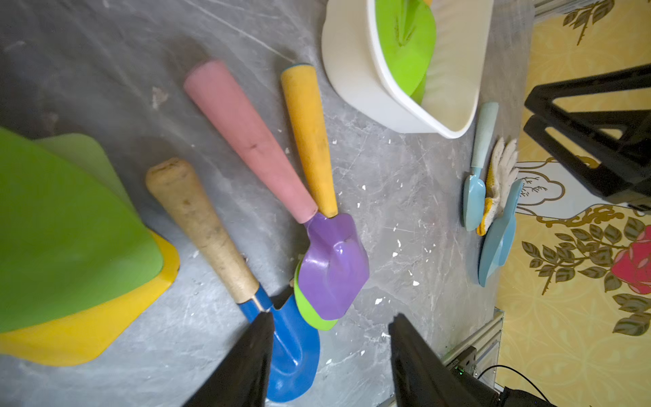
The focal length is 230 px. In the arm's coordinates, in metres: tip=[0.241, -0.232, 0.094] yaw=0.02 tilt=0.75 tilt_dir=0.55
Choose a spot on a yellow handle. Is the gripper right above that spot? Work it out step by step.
Yellow handle: pixel (301, 95)
Spot straight below the gripper: (249, 260)
Gap right in the picture ≈ 0.030 m
Gap up in the picture ≈ 0.107 m
Picture right, in the arm's axes = (cos(yaw), sin(yaw)) = (cos(0.02), sin(0.02)) = (1.000, 0.020)
Picture up, in the arm's axes = (-sin(yaw), cos(yaw)) = (-0.020, 1.000)
Move = gap right × picture right + gap up × picture up = 0.030 × (1.000, 0.020) + 0.107 × (-0.020, 1.000) = (0.028, 0.108) m
New position = tip + move = (0.241, -0.232) + (0.028, 0.108) = (0.269, -0.124) m
Distance to move = √(0.028² + 0.108²) = 0.112 m
Lined up (within 0.02 m)? 0.112 ≥ 0.02, so no
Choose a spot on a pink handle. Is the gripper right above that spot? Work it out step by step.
Pink handle: pixel (213, 89)
Spot straight below the gripper: (249, 260)
Gap right in the picture ≈ -0.024 m
Gap up in the picture ≈ 0.100 m
Picture right, in the arm's axes = (cos(yaw), sin(yaw)) = (cos(0.02), sin(0.02)) = (1.000, 0.020)
Picture up, in the arm's axes = (-sin(yaw), cos(yaw)) = (-0.020, 1.000)
Move = gap right × picture right + gap up × picture up = -0.024 × (1.000, 0.020) + 0.100 × (-0.020, 1.000) = (-0.026, 0.100) m
New position = tip + move = (0.241, -0.232) + (-0.026, 0.100) = (0.215, -0.132) m
Distance to move = √((-0.026)² + 0.100²) = 0.103 m
Lined up (within 0.02 m)? 0.103 ≥ 0.02, so no
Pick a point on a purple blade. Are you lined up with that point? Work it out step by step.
Purple blade: pixel (333, 276)
Spot straight below the gripper: (249, 260)
Gap right in the picture ≈ 0.053 m
Gap up in the picture ≈ -0.015 m
Picture right, in the arm's axes = (cos(yaw), sin(yaw)) = (cos(0.02), sin(0.02)) = (1.000, 0.020)
Picture up, in the arm's axes = (-sin(yaw), cos(yaw)) = (-0.020, 1.000)
Move = gap right × picture right + gap up × picture up = 0.053 × (1.000, 0.020) + (-0.015) × (-0.020, 1.000) = (0.053, -0.014) m
New position = tip + move = (0.241, -0.232) + (0.053, -0.014) = (0.294, -0.246) m
Distance to move = √(0.053² + (-0.014)²) = 0.055 m
Lined up (within 0.02 m)? 0.055 ≥ 0.02, so no
